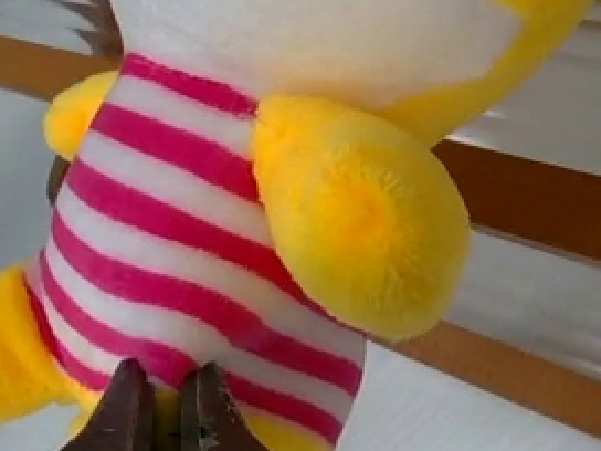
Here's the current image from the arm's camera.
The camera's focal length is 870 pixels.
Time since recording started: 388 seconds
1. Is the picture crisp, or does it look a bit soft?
A bit soft and blurry
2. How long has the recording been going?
The recording has been going for 388 seconds.
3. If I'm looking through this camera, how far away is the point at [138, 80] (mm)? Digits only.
143
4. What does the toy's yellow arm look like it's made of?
Soft, fuzzy plush fabric
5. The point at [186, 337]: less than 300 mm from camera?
Yep
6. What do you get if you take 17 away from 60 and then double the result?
You get 86, since 60 minus 17 is 43 and twice 43 is 86.
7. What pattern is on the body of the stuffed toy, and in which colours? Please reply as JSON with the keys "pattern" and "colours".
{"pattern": "stripes", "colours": ["pink", "white"]}
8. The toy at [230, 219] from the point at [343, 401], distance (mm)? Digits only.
42
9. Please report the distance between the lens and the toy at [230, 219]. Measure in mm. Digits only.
137
